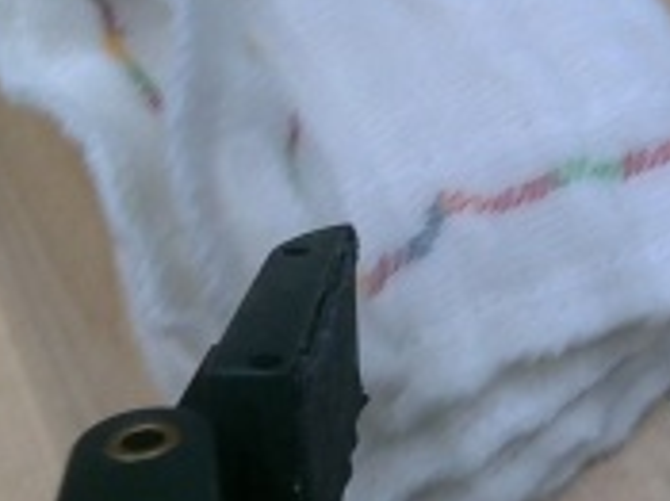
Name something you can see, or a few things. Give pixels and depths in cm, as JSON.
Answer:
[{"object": "towel", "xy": [469, 154], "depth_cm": 15.6}]

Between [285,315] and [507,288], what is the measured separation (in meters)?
0.076

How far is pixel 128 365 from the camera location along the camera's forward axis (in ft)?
0.540

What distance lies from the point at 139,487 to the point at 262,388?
0.042 ft

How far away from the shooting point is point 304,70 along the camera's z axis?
0.165 metres

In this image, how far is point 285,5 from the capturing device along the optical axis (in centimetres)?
17.1

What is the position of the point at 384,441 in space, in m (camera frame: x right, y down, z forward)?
(0.009, 0.033, 0.143)

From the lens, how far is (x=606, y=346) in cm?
15.1

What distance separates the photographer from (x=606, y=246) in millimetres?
154

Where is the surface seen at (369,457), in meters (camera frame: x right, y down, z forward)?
(0.006, 0.035, 0.142)

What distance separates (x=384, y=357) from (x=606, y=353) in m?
0.044

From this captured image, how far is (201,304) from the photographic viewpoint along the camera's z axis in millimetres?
133

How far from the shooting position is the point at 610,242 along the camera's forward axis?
15.4 centimetres

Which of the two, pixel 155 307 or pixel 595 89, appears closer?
pixel 155 307

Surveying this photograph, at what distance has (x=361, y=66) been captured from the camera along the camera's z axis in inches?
6.51

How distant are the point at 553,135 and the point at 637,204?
0.85 inches

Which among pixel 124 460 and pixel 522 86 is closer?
pixel 124 460

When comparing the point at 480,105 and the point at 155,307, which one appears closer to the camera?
the point at 155,307
